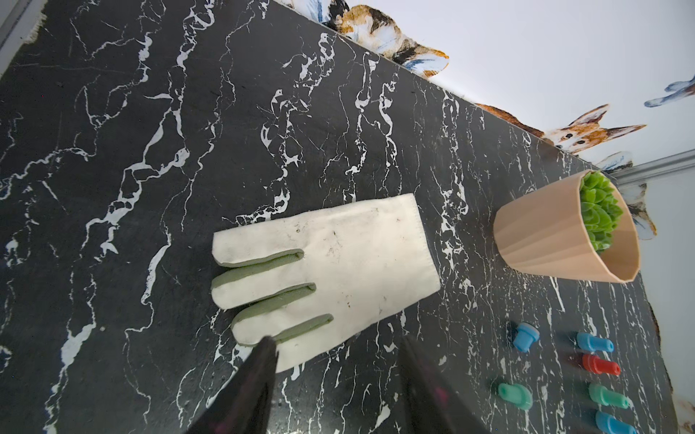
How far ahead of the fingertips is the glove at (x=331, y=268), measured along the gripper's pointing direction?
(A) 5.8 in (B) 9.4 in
(A)
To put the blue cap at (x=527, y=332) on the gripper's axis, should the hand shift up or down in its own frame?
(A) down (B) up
(A)
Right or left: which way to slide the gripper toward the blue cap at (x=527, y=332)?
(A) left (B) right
(B)
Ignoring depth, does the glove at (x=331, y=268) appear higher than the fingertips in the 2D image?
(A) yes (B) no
(A)
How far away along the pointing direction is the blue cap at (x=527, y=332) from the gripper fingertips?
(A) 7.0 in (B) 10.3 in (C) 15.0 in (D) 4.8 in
(A)
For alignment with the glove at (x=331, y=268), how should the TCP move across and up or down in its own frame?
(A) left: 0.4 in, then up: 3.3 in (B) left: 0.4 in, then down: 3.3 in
(B)
